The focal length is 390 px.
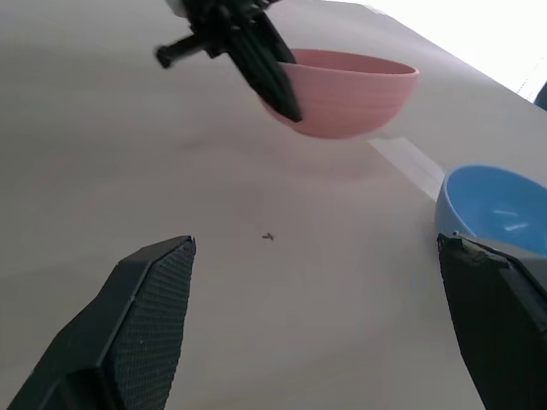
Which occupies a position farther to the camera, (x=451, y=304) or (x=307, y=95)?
(x=307, y=95)

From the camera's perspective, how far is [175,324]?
0.088 m

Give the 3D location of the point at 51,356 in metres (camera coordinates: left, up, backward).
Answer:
(0.034, -0.023, -0.060)

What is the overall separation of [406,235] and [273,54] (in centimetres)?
18.0

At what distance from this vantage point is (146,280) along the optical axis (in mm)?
72

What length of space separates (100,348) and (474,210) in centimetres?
34.1

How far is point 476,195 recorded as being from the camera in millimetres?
333

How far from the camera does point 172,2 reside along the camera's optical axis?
278 mm

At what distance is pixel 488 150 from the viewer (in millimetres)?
485

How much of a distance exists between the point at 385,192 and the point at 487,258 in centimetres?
29.8

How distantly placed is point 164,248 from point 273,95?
211 mm

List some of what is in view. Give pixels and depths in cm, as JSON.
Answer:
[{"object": "smooth salmon-pink plastic bowl", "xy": [347, 88], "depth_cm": 27.5}]

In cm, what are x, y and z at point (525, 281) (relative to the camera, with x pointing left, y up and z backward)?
(-4.5, -1.4, -6.8)

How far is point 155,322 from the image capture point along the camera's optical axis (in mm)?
74

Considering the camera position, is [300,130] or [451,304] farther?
[300,130]

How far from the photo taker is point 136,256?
0.082 m

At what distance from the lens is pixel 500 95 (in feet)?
2.257

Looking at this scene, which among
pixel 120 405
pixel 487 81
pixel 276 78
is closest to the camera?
pixel 120 405
